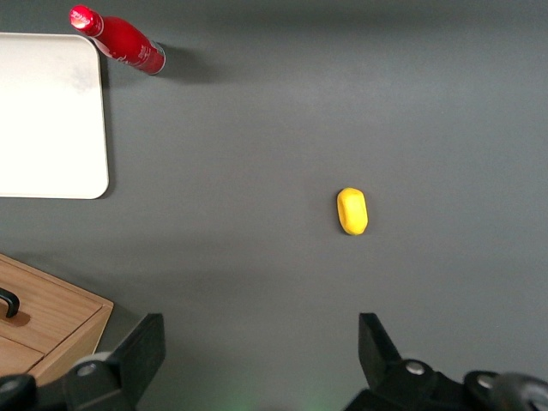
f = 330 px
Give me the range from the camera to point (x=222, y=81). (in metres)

0.549 m

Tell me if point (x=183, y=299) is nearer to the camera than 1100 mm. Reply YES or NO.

YES

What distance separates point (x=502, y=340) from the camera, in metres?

0.632 m

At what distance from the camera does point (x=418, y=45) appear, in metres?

0.534 m

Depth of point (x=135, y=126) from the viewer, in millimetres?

565 mm

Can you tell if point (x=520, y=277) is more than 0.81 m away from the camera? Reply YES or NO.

NO

